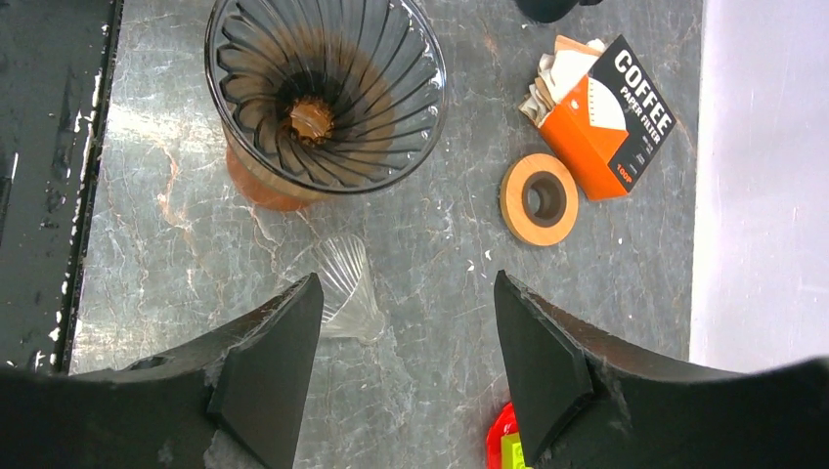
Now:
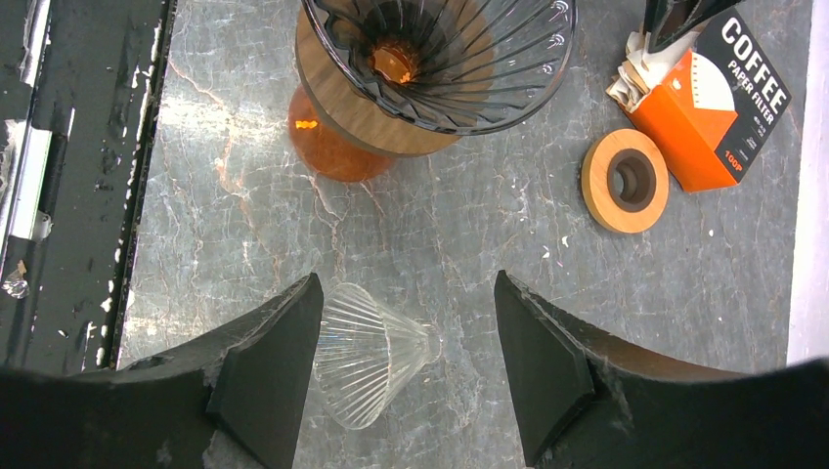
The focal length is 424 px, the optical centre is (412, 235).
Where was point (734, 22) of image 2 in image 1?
[626, 54]
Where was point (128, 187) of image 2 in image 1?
[73, 224]
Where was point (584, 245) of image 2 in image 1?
[505, 258]
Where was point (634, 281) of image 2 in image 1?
[553, 287]
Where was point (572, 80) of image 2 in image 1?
[491, 110]
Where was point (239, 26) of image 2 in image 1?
[177, 72]
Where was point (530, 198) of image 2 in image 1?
[454, 218]
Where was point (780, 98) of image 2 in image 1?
[666, 121]
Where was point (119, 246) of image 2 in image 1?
[66, 279]
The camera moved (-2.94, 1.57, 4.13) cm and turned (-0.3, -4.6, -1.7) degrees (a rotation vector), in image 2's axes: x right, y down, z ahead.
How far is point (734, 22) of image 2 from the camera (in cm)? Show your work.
In image 1: (626, 54)
Lens distortion: small
Corrected for the turn = (626, 54) rotated by (0.3, 4.6, 1.7) degrees = (677, 50)
Shift in x = 677 - 734 = -57 px
Pixels from centre = 677 - 412 = 265 px
Depth = (focal length * move right - pixels from centre * move ahead) / shift = (424 * (-2.94) - 265 * 4.13) / (-57) = (-1246.56 - 1094.45) / (-57) = -2341.01 / (-57) = 41.1 cm
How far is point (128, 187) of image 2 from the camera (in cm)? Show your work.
In image 1: (73, 224)
Lens distortion: small
Corrected for the turn = (73, 224) rotated by (0.3, 4.6, 1.7) degrees = (126, 213)
Shift in y = 213 - 187 = 26 px
Pixels from centre = 213 - 235 = -22 px
Depth = (focal length * move down - pixels from centre * move ahead) / shift = (424 * 1.57 - (-22) * 4.13) / 26 = (665.68 - (-90.86)) / 26 = 756.54 / 26 = 29.1 cm
